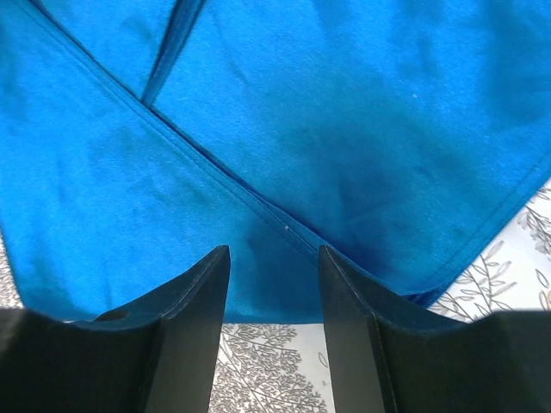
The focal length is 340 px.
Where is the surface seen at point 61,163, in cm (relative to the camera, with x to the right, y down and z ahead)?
(-13.3, -2.9, 20.8)

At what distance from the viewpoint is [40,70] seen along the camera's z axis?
8.19 inches

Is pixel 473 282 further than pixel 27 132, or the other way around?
pixel 27 132

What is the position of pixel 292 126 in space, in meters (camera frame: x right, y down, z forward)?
(0.008, -0.041, 0.166)

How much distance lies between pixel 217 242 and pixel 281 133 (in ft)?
0.22

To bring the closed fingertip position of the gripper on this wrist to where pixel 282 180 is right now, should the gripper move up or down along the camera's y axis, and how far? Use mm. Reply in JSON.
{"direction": "up", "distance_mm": 34}

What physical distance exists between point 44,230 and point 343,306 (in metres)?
0.20

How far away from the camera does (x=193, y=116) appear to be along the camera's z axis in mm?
186

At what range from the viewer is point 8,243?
213mm

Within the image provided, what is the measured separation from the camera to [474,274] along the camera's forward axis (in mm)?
144

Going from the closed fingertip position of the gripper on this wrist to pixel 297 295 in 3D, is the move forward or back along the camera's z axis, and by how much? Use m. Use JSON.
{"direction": "forward", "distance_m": 0.021}

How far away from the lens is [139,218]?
0.20 metres

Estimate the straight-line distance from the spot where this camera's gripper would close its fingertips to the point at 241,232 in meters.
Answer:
0.04

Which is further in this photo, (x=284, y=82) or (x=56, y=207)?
(x=56, y=207)

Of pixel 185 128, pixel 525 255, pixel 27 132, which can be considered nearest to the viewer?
pixel 525 255

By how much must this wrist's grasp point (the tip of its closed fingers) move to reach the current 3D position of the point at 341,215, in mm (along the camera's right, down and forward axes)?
(33, -17, 12)

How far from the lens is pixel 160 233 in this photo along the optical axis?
0.647ft

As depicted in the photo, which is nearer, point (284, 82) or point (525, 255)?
point (525, 255)

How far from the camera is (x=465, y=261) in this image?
0.14m

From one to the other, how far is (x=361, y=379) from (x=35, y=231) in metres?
0.22

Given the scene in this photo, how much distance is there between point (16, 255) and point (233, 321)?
0.486ft

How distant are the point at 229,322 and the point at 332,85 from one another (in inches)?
5.25

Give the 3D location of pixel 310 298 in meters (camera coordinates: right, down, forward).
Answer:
(0.017, 0.044, 0.168)

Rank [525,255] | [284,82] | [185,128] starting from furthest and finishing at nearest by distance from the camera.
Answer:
[185,128] > [284,82] > [525,255]

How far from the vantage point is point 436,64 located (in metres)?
0.14

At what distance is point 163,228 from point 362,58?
0.14m

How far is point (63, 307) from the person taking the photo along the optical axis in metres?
0.21
